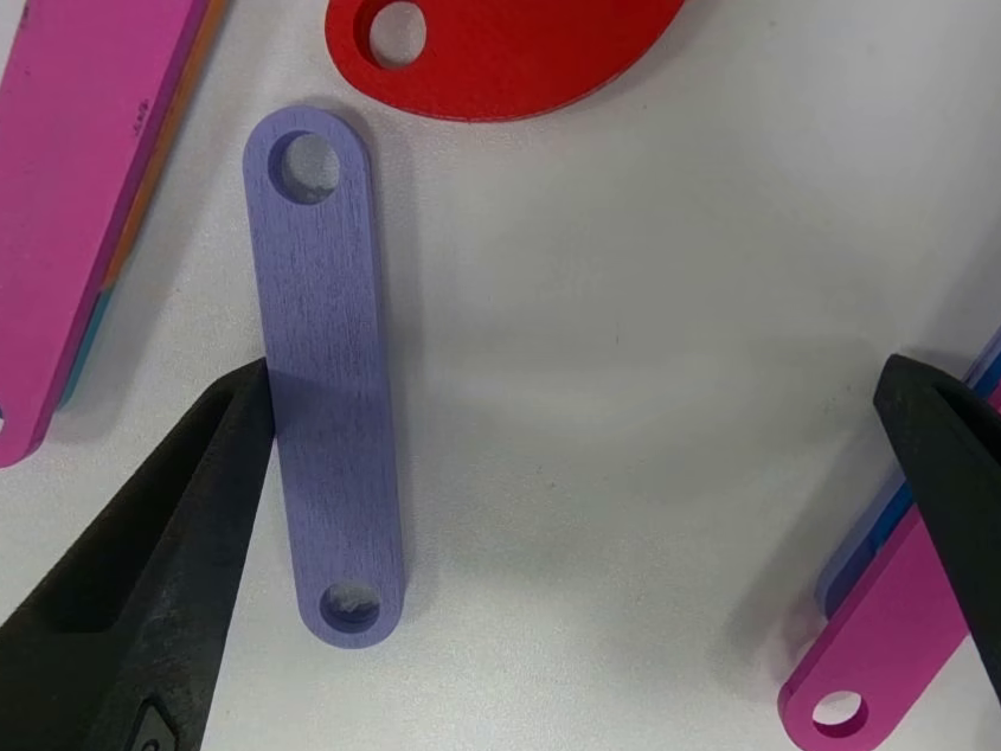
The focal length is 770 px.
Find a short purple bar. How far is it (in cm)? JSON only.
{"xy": [325, 373], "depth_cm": 11.9}
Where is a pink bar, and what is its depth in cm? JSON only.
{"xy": [52, 218], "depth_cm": 10.8}
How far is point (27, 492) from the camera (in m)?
0.131
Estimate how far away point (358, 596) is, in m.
0.134
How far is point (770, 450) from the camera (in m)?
0.128
